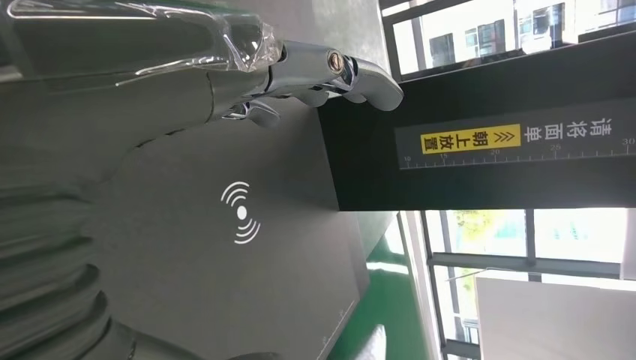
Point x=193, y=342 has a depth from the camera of 21 cm.
